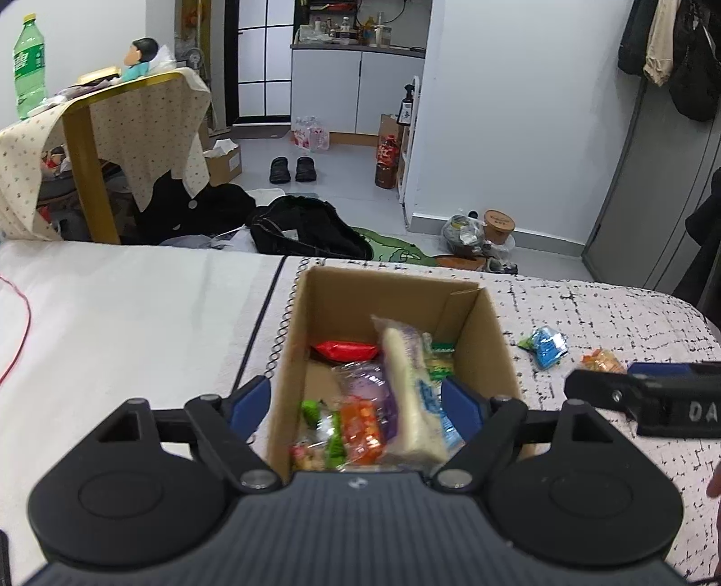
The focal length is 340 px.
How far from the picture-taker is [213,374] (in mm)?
301

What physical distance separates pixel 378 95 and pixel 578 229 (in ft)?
5.236

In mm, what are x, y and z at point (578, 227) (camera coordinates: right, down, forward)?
(1074, -352, 1340)

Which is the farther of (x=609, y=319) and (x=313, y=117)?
(x=313, y=117)

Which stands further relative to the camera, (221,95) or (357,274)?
(221,95)

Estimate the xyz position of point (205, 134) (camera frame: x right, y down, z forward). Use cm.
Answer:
(-84.3, -92.9, 157.0)

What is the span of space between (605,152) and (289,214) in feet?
4.475

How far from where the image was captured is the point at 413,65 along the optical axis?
6.138ft

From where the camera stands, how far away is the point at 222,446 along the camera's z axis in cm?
6.9

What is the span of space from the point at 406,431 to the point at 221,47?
3208 mm

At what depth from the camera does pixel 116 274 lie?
392 mm

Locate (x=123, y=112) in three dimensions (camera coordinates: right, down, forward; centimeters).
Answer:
(-69.6, -56.2, 70.1)

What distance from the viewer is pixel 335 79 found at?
1981 millimetres

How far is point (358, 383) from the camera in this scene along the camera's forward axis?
0.275 metres

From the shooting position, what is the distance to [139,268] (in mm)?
405

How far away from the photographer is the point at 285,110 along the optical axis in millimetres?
2574

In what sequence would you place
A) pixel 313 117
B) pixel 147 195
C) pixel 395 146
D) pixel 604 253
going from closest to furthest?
pixel 147 195, pixel 604 253, pixel 395 146, pixel 313 117

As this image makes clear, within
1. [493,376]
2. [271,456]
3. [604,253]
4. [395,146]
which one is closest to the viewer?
[271,456]

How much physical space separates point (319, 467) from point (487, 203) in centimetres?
139.8

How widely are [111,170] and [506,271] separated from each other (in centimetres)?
142.9

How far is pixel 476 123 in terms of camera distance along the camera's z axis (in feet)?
3.723

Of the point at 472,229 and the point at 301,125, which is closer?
the point at 472,229

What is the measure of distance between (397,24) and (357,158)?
1.316 metres
